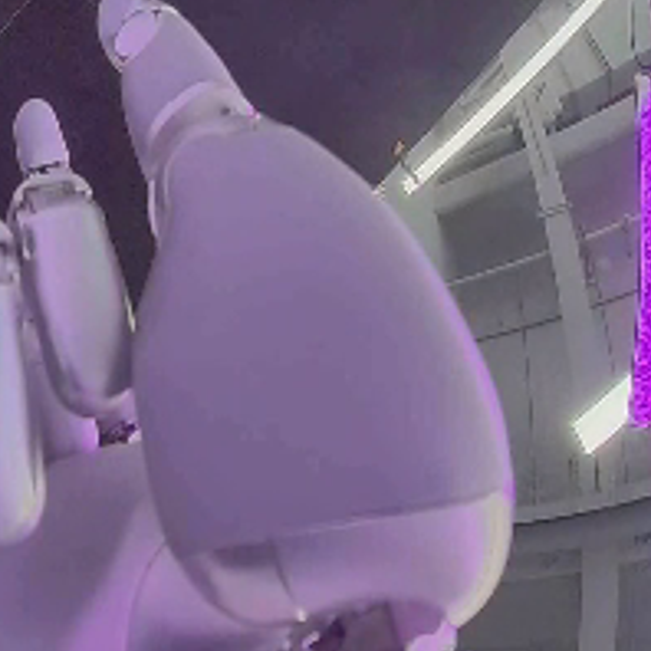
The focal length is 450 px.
**Question:** Can you tell how far the point at x=567, y=152 is from the camera? Answer in a sentence.
**Answer:** From where the picture was taken, the point at x=567, y=152 is about 9.9 ft away.

**Question:** Distance to the point at x=389, y=87 exceeds distance to the point at x=195, y=4 by how much? Answer in a sentence.
**Answer:** The range offset of the point at x=389, y=87 beyond the point at x=195, y=4 is 0.9 ft.

**Question:** Depth to the point at x=530, y=432, please. Answer in a sentence.
**Answer:** In this image, the depth of the point at x=530, y=432 is roughly 9.5 ft.

**Question:** distance the point at x=557, y=77 and the point at x=530, y=432
Answer in a sentence.
**Answer:** The real-world distance between the point at x=557, y=77 and the point at x=530, y=432 is approximately 6.8 ft.

**Question:** Does the point at x=396, y=149 or the point at x=557, y=77 sit farther from the camera? Answer in a sentence.
**Answer:** When the point at x=396, y=149 and the point at x=557, y=77 are compared by camera distance, the farther is the point at x=557, y=77.

**Question:** The point at x=195, y=4 from the point at x=396, y=149, distance? Answer in a sentence.
**Answer:** The segment joining the point at x=195, y=4 and the point at x=396, y=149 has a length of 2.1 ft.

**Question:** How far does the point at x=494, y=8 lie from the point of view of this shot? Answer in a sentence.
**Answer:** The point at x=494, y=8 is at a depth of 3.6 ft.

**Question:** What distance separates the point at x=389, y=87 from the point at x=494, y=8? Answer in a sentence.
**Answer:** The Euclidean distance from the point at x=389, y=87 to the point at x=494, y=8 measures 1.2 ft.

